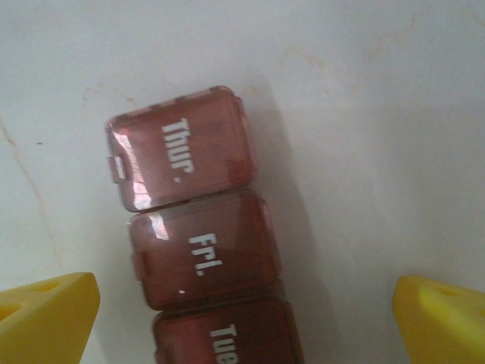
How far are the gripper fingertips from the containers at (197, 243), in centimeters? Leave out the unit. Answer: 2.4
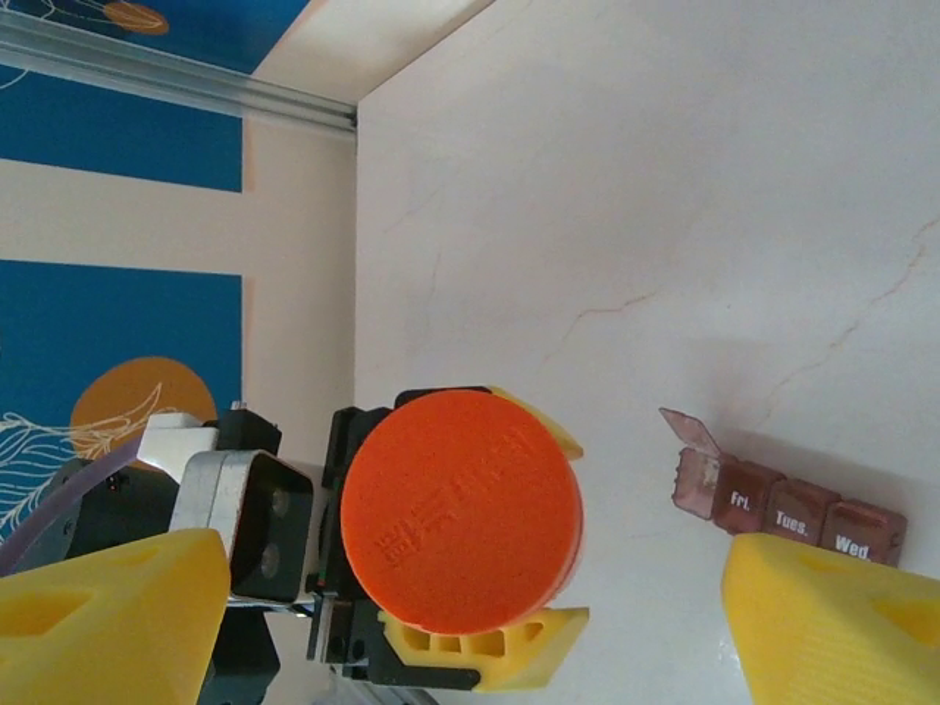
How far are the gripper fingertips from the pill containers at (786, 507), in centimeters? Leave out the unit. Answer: 26.7
